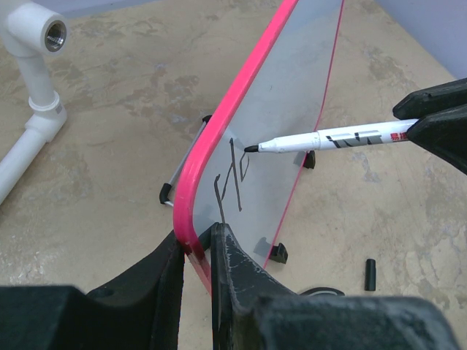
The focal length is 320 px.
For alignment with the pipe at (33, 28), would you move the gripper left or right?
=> Left.
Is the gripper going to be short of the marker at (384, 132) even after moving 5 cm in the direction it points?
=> No.
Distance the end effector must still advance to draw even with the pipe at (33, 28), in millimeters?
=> About 184 mm.
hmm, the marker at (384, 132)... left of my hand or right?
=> Right.
